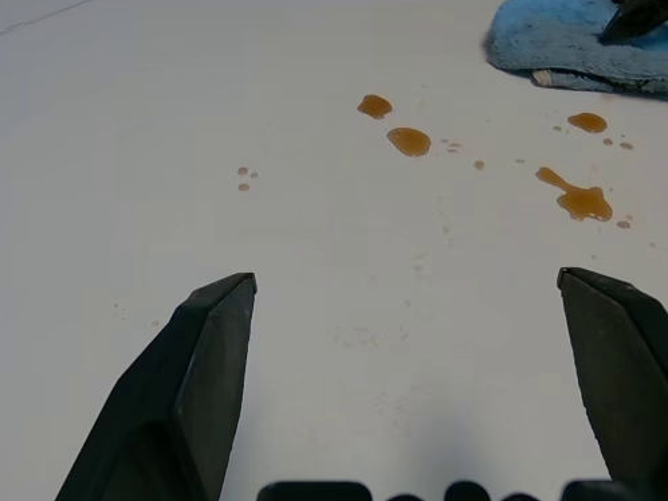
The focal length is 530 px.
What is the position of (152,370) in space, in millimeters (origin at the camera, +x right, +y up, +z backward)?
(-29, -19, -85)

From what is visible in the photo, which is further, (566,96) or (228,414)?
(566,96)

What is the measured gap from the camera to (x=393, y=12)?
1.602 ft

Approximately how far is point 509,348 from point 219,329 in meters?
0.147

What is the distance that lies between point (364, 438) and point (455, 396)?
39 millimetres

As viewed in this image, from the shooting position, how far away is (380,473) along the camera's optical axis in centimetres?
17.2

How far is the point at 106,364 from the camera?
0.665 feet

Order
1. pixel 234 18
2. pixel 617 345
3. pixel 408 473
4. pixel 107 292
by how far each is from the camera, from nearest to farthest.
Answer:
pixel 617 345 < pixel 408 473 < pixel 107 292 < pixel 234 18

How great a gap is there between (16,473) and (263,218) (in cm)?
14.7

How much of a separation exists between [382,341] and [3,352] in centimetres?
14.4

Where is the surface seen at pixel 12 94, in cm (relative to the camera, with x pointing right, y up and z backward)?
(-20.5, 9.9, -35.4)

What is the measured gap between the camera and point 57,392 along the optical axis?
0.633ft

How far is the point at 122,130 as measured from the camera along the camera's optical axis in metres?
0.327

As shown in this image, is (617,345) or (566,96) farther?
(566,96)

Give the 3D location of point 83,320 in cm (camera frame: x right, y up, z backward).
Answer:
(-10.0, -2.8, -21.8)

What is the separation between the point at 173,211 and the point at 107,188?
0.041m

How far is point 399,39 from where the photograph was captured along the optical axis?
0.448 metres

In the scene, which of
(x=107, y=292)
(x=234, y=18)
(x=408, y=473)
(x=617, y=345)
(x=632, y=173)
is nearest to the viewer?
(x=617, y=345)

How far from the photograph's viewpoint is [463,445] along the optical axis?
0.180 m

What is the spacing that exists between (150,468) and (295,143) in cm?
26.3

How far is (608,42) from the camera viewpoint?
38.1 cm

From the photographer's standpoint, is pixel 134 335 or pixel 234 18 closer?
pixel 134 335

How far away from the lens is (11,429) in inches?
7.16
